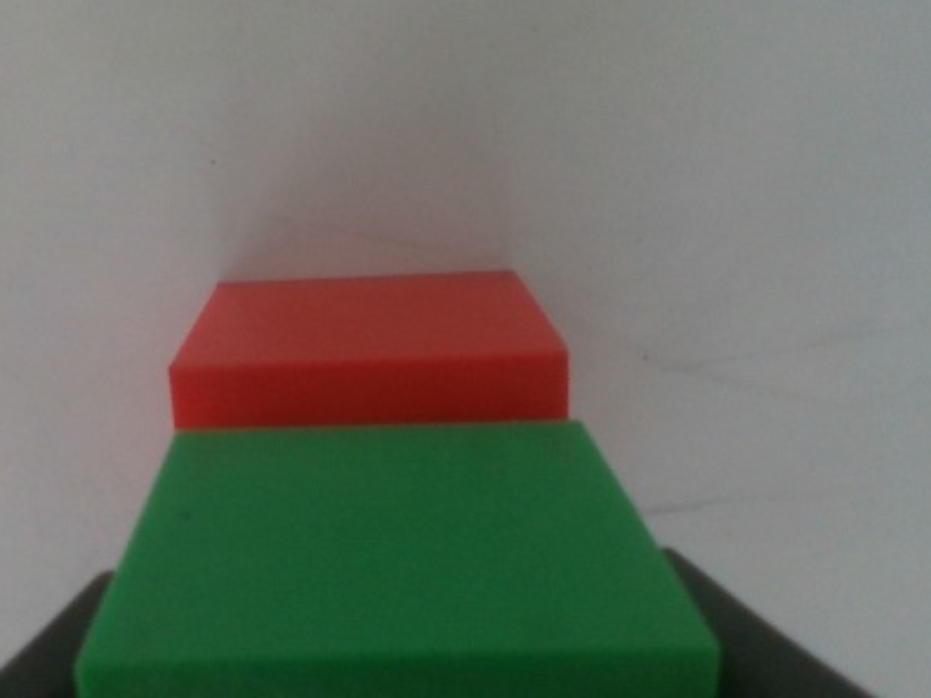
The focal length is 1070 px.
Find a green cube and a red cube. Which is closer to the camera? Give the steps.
Green cube: pixel (399, 600), depth ≈ 9.3 cm
Red cube: pixel (368, 352), depth ≈ 13.7 cm
Compare the depths: 9.3 < 13.7
Closer to the camera: green cube
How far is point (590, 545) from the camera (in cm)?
10.6
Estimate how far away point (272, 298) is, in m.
0.163
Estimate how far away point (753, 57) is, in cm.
16.7
